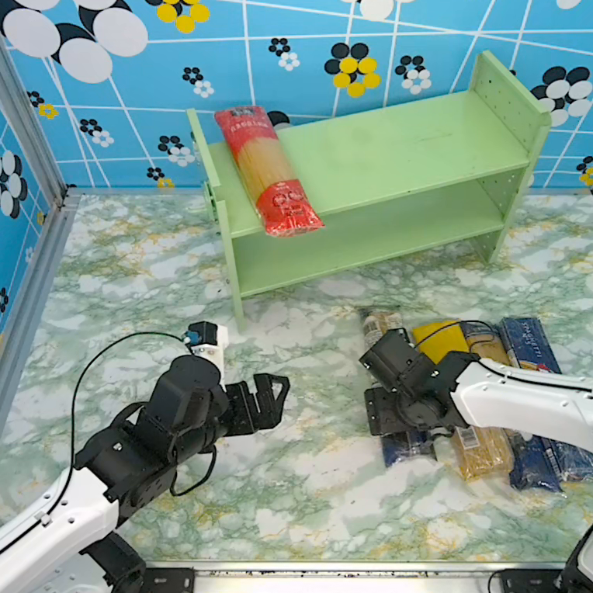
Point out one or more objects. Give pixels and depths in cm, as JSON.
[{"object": "red spaghetti package", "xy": [286, 206], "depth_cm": 76.4}, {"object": "green two-tier wooden shelf", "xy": [428, 175], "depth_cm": 87.3}]
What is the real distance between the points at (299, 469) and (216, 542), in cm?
15.4
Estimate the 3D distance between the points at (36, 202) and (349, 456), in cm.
81.7
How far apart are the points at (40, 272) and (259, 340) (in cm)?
47.3
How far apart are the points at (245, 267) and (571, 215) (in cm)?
70.3
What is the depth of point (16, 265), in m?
1.123
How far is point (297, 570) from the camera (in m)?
0.786
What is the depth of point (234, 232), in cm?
79.9
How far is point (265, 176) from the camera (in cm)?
81.5
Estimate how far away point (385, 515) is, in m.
0.822
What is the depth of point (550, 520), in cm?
81.2
